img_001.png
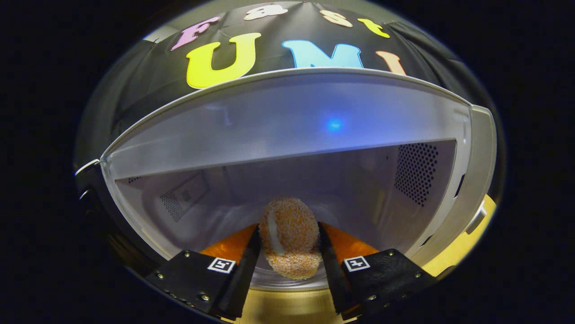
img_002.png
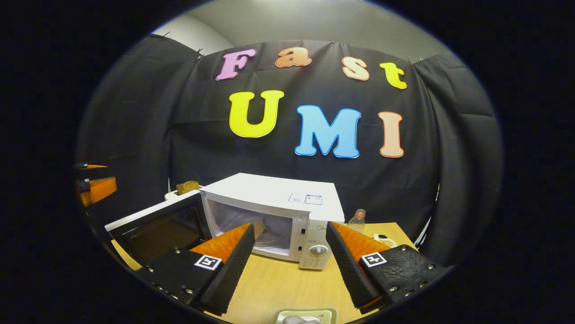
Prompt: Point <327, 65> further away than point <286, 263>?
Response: yes

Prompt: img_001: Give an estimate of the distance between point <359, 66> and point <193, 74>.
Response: 657 mm

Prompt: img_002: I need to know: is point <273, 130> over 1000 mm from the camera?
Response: no

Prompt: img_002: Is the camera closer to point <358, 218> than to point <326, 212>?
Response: no

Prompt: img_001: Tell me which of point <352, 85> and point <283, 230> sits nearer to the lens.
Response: point <352, 85>

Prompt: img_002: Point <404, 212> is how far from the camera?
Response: Approximately 620 mm.

